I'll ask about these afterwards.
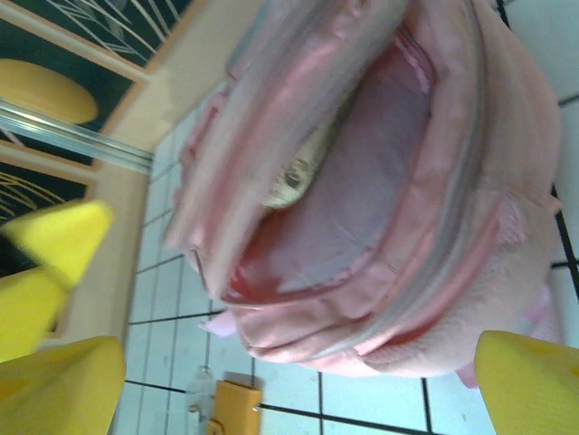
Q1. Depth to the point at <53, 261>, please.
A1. 0.232 metres

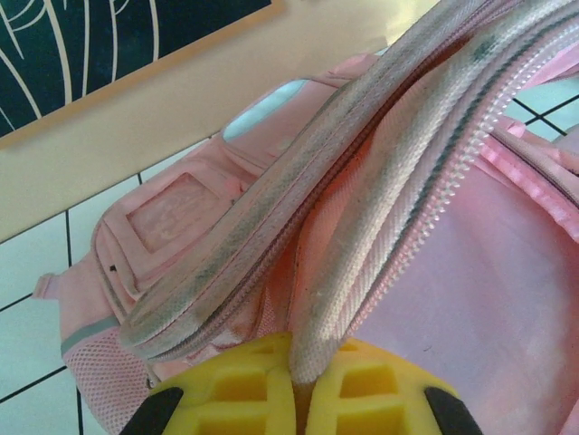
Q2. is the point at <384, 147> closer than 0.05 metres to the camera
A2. no

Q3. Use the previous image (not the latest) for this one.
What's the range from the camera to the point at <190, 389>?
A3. 0.468 metres

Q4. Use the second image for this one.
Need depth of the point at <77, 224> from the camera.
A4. 0.423 metres

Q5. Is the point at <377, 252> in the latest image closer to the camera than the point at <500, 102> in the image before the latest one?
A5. yes

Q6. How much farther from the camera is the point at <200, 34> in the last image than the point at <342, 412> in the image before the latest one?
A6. 0.068 metres

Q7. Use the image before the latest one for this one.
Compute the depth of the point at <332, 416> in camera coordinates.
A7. 0.297 metres

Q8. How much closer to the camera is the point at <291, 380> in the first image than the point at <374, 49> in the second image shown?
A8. 0.112 metres

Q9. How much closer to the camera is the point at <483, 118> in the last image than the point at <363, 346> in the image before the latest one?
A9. 0.141 metres

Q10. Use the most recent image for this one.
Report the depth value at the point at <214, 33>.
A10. 0.363 metres

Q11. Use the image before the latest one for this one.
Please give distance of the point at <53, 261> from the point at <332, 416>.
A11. 0.244 metres

